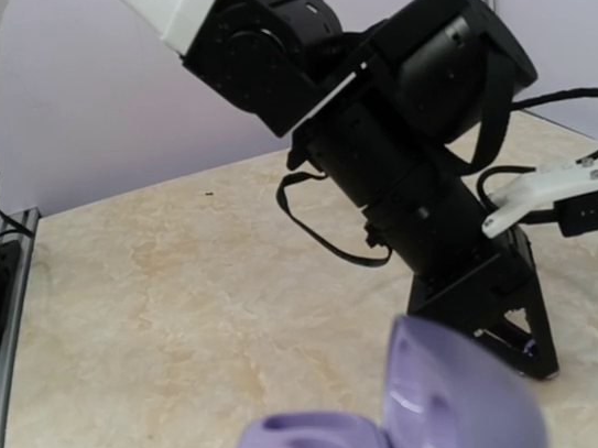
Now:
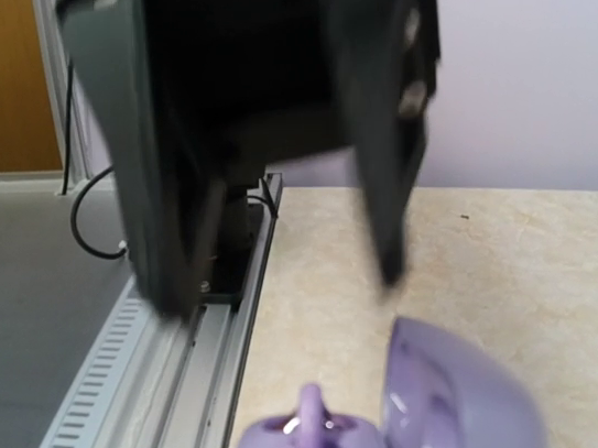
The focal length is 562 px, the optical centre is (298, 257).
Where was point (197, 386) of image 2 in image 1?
out of view
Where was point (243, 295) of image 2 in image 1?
[5, 325]
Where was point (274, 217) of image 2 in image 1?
[32, 245]
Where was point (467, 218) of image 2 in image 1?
[211, 194]
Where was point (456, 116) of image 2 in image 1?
[183, 106]
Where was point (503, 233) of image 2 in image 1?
[245, 197]
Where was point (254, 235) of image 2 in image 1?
[11, 268]
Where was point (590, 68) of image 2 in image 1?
hidden
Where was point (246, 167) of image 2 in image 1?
moved
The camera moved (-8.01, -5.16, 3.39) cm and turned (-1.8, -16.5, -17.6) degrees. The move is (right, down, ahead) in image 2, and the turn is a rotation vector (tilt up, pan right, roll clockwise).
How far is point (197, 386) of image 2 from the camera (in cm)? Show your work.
Same point in image 1: out of view, so can't triangulate
Depth by eye: about 41.9 cm
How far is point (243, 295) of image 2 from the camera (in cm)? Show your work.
Same point in image 1: (5, 325)
Lens distortion: too large to triangulate
Depth by eye: about 52.6 cm
